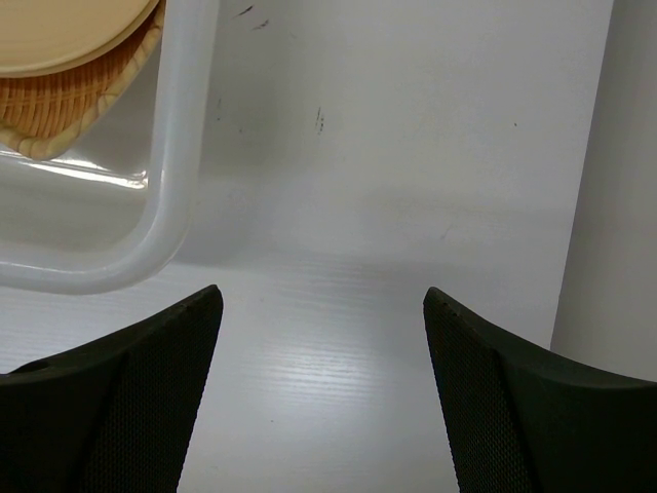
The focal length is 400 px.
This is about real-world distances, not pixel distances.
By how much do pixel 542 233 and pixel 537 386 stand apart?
0.310 m

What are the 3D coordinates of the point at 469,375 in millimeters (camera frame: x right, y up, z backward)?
(32, -32, -98)

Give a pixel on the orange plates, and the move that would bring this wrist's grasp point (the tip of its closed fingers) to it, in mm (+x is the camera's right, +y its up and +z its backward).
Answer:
(62, 31), offset (-137, 129, -57)

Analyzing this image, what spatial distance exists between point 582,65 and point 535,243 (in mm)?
152

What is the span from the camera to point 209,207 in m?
0.282

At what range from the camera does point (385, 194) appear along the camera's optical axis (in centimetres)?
30.7

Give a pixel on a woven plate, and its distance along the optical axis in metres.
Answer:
(62,114), 0.211 metres

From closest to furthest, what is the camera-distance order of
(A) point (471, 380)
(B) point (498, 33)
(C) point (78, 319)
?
1. (A) point (471, 380)
2. (C) point (78, 319)
3. (B) point (498, 33)

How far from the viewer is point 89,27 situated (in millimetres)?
208

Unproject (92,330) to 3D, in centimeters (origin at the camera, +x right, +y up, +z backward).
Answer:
(-16.9, -6.0, -27.6)

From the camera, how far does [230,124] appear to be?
0.278 m

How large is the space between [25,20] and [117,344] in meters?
0.209

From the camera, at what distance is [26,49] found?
0.203 meters

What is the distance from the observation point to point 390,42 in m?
0.294

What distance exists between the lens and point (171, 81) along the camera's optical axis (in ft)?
0.491

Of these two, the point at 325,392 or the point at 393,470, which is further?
the point at 393,470

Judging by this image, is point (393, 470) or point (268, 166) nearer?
point (268, 166)

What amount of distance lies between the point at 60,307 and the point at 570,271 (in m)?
0.407

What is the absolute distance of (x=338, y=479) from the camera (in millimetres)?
327
